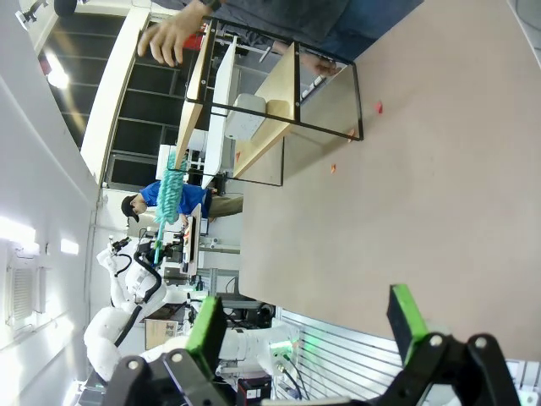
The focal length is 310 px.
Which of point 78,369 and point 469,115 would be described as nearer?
point 469,115

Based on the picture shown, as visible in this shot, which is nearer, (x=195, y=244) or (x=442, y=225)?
(x=442, y=225)

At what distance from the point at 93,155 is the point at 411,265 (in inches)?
228.43

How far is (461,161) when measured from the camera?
353 millimetres

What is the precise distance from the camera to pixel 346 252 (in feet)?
1.94

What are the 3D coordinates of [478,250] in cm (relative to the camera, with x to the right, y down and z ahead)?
(26.5, 4.7, 31.6)

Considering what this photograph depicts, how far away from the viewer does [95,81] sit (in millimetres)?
4833

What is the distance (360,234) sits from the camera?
1.819 ft

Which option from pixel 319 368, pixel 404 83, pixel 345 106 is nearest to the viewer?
pixel 404 83

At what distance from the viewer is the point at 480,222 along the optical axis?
0.32 meters

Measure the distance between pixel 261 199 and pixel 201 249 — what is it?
1784mm

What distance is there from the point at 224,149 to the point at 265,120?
1.24 metres

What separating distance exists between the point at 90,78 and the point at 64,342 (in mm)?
4594

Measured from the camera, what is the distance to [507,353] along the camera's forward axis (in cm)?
24.2

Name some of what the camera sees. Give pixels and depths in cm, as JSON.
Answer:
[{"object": "shelf", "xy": [279, 94], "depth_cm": 62.7}]

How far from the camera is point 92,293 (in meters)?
4.70

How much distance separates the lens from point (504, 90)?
0.28m

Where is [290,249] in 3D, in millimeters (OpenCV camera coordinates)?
(68, 101, 824)
